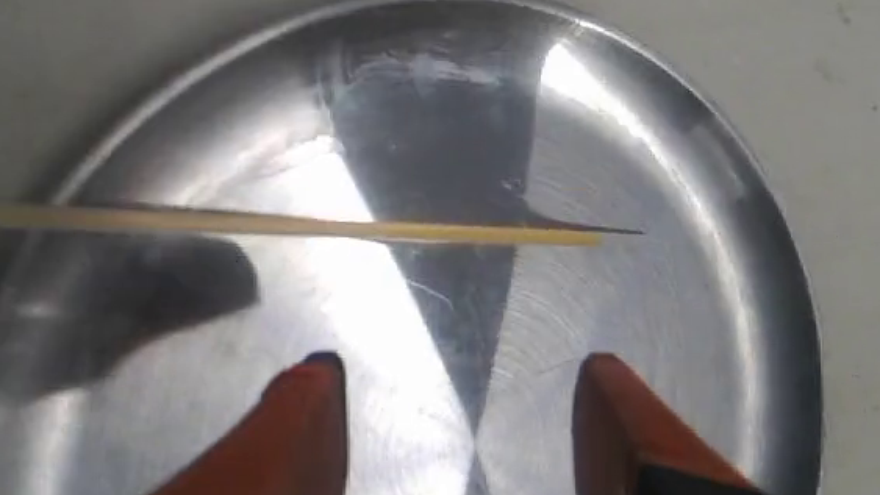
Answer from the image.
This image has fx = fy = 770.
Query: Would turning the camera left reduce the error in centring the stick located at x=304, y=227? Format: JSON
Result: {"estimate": "yes"}
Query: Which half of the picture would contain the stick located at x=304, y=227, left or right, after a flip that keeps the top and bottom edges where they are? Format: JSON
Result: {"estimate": "right"}
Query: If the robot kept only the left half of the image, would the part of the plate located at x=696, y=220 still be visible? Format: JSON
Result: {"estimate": "no"}
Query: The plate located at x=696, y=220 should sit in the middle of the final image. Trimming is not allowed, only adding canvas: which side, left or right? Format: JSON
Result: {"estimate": "right"}
